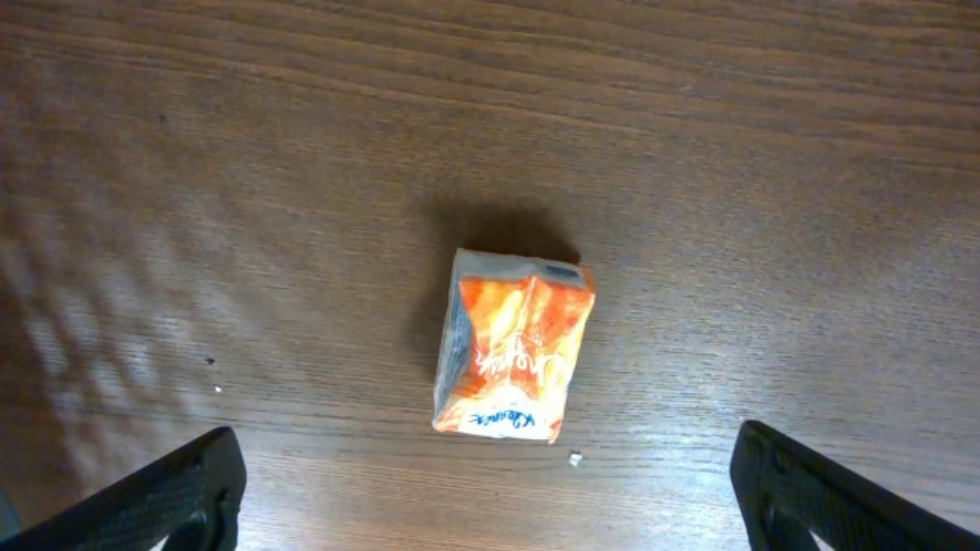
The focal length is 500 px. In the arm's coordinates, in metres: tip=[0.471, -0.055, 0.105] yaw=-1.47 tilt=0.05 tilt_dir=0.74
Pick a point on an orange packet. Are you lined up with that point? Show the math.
Orange packet: pixel (522, 299)
Going straight down, the gripper lands at: (497, 273)
Gap right in the picture ≈ 0.009 m
Gap up in the picture ≈ -0.008 m
Picture right, in the arm's axes = (cos(yaw), sin(yaw)) = (cos(-1.47), sin(-1.47)) = (0.101, -0.995)
Picture up, in the arm's axes = (-sin(yaw), cos(yaw)) = (0.995, 0.101)
Move = gap right × picture right + gap up × picture up = 0.009 × (0.101, -0.995) + (-0.008) × (0.995, 0.101) = (-0.007, -0.010) m
Goal = tip + move = (0.471, -0.055) + (-0.007, -0.010) = (0.464, -0.065) m
Length of the move = √((-0.007)² + (-0.010)²) = 0.012 m
Lined up (within 0.02 m)? 0.012 < 0.02, so yes
